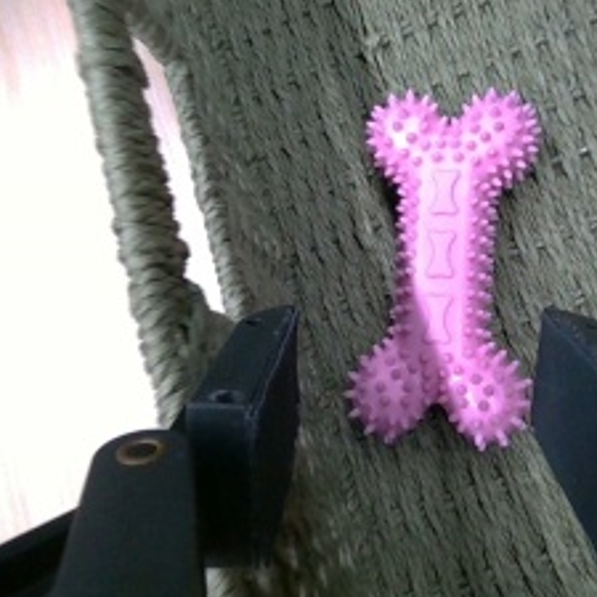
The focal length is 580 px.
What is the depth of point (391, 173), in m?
0.196
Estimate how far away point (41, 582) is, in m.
0.063
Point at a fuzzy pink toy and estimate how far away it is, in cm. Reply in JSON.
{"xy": [452, 157], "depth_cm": 18.7}
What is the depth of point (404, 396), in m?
0.177
